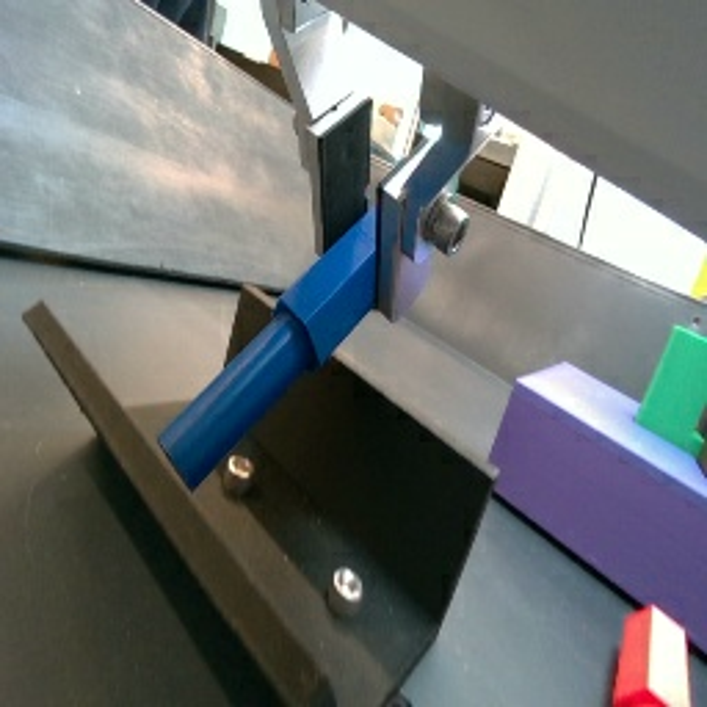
I need to know if the spot at pixel (437, 611) is closer than 7 cm to the camera. Yes or no?
no

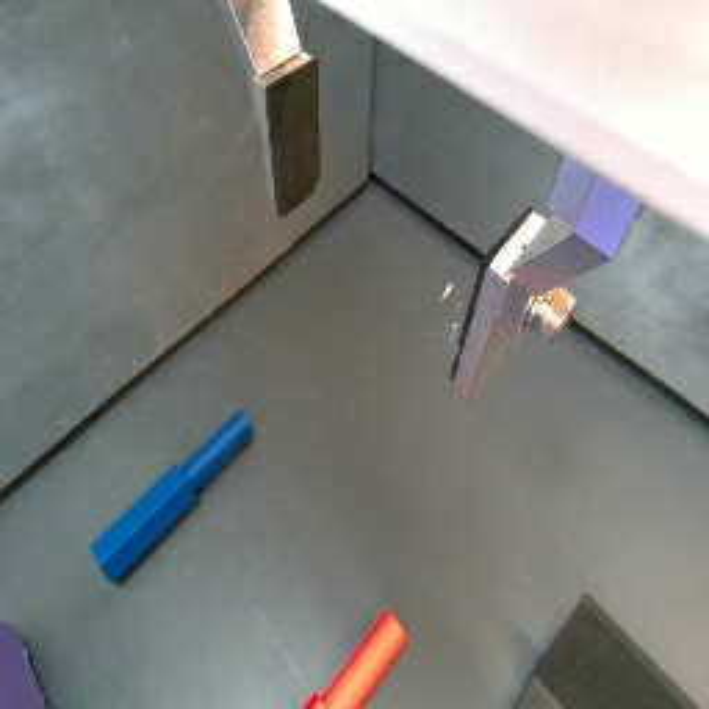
I need to know if the spot at pixel (704, 203) is closer than 4 cm to the camera. Yes or no?
no

